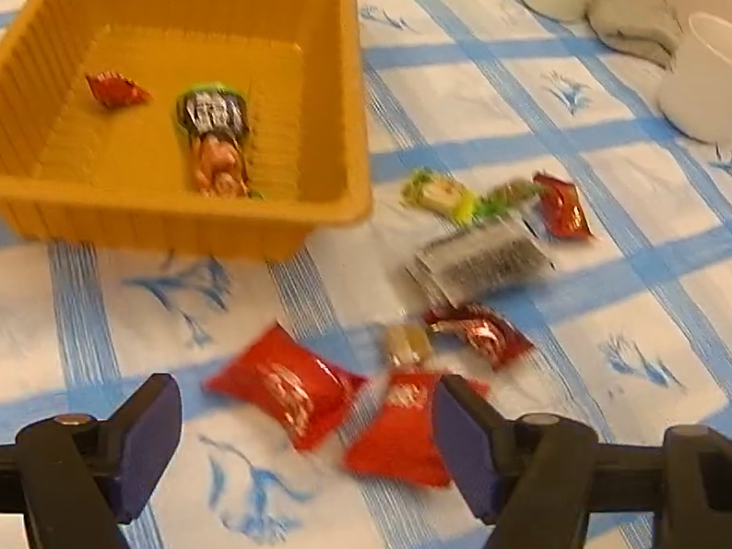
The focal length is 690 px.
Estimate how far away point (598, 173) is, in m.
0.456
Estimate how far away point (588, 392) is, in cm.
33.1
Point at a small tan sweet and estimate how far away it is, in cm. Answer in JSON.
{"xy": [406, 345], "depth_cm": 32.4}
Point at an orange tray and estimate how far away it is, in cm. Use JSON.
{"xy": [344, 80], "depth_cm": 37.7}
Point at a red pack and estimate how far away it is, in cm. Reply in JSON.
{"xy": [284, 387], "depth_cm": 28.3}
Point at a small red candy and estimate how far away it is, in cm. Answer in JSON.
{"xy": [118, 89], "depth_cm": 42.4}
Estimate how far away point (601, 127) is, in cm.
49.6
